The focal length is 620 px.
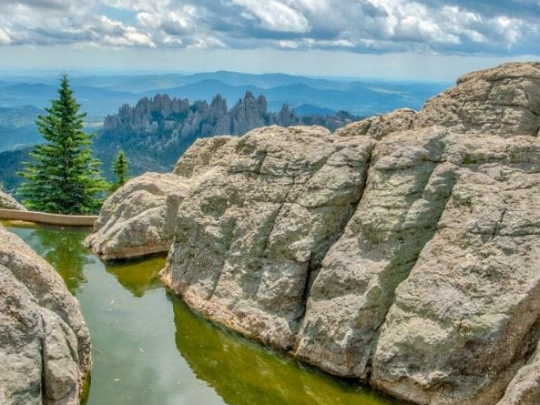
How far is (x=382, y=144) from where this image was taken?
24.7m

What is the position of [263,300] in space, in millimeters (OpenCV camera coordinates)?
(-235, 3804, 24329)

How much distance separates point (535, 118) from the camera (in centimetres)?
2714

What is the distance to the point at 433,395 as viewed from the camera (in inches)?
735

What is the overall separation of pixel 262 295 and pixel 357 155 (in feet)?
22.1

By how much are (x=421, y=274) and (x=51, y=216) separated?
2995 cm

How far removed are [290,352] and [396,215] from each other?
629 cm

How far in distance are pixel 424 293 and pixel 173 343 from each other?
9.96 m

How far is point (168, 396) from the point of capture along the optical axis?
2004 cm

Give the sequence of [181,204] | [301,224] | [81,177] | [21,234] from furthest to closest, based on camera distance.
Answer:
1. [81,177]
2. [21,234]
3. [181,204]
4. [301,224]

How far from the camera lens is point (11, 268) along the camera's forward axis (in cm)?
1914

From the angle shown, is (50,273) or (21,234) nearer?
(50,273)

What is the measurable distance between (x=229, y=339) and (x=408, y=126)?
13.2 m

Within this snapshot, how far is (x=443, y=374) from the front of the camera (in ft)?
60.9

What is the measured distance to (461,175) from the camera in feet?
71.0

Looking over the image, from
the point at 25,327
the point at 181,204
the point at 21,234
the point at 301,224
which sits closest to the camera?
the point at 25,327

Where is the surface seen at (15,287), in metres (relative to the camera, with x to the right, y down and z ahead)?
(-7.12, 2.37, 17.97)

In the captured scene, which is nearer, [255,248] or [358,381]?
[358,381]

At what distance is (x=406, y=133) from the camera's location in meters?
24.7

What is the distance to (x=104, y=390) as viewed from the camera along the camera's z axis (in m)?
20.2

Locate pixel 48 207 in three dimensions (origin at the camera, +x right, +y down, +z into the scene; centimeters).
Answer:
(-2132, 42, 6137)

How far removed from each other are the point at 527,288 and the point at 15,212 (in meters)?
35.5

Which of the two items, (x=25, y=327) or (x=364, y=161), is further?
(x=364, y=161)
